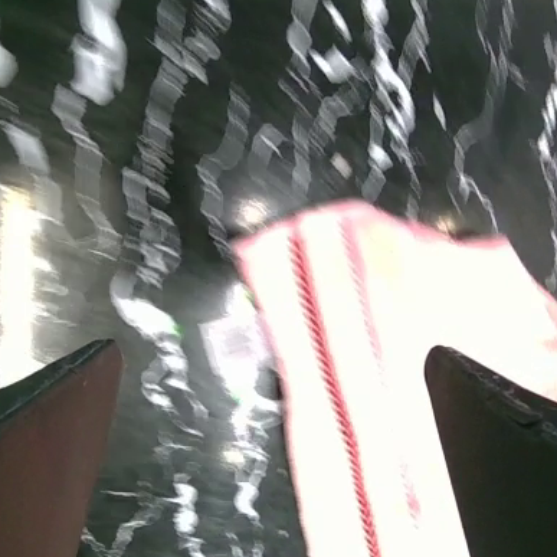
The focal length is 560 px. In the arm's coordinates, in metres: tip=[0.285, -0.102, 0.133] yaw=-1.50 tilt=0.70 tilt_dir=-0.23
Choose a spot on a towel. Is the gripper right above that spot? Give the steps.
Towel: pixel (359, 287)
Spot straight below the gripper: (208, 271)
Offset right in the image ≈ 0.078 m
Offset up in the image ≈ -0.011 m
Image right, in the arm's axes = (cos(yaw), sin(yaw)) = (cos(-1.50), sin(-1.50)) = (0.071, -0.997)
Image up, in the arm's axes = (-sin(yaw), cos(yaw)) = (0.997, 0.071)
Move = offset right × image right + offset up × image up = 0.078 × (0.071, -0.997) + (-0.011) × (0.997, 0.071) = (-0.005, -0.079) m
New position = tip + move = (0.285, -0.102) + (-0.005, -0.079) = (0.280, -0.181) m
Distance to move = √((-0.005)² + (-0.079)²) = 0.079 m
Lined up (within 0.02 m)? 0.079 ≥ 0.02, so no
